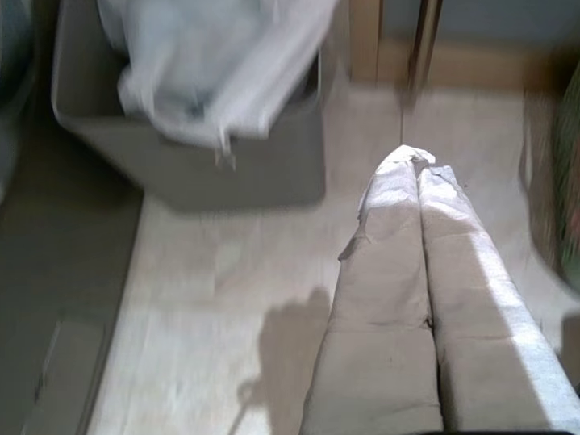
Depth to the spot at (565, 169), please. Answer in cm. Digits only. 73.4
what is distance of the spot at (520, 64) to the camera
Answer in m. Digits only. 0.731
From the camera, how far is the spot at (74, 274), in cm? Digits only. 66.0
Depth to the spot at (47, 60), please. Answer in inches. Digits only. 23.2
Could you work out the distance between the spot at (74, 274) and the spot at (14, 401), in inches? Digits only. 5.7
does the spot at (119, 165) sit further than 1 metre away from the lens No.
